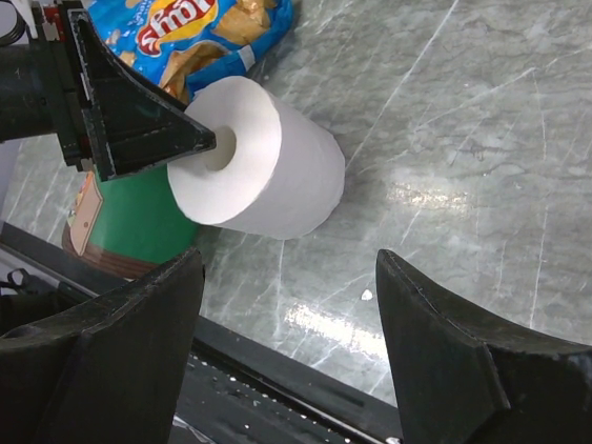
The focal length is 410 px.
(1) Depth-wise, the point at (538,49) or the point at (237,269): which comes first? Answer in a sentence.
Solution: Between the point at (538,49) and the point at (237,269), the one closer to the camera is the point at (538,49).
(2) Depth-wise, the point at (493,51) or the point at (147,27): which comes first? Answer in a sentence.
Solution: Between the point at (493,51) and the point at (147,27), the one closer to the camera is the point at (493,51).
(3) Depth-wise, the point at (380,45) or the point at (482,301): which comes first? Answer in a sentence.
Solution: Between the point at (380,45) and the point at (482,301), the one closer to the camera is the point at (482,301).
